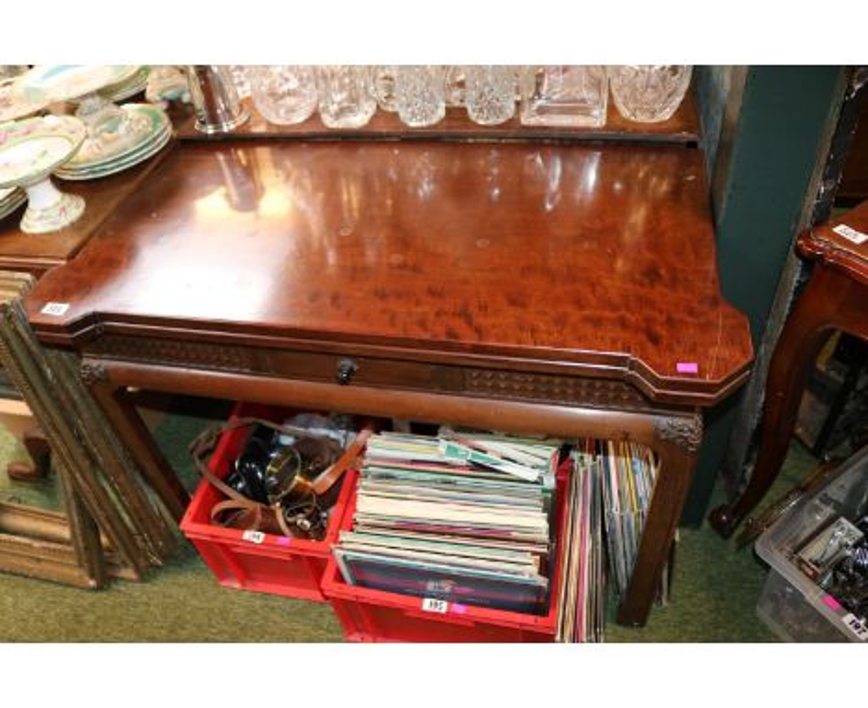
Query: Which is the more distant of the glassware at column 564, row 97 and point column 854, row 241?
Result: the glassware at column 564, row 97
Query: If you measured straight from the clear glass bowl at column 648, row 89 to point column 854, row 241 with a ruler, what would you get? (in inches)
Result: approx. 17.4 in
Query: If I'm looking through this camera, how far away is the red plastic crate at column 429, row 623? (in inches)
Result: approx. 69.9 in
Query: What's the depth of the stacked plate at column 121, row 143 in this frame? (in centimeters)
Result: approx. 181.3 cm
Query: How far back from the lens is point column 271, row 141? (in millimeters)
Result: approx. 1813 mm
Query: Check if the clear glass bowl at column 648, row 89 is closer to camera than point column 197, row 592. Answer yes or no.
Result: yes
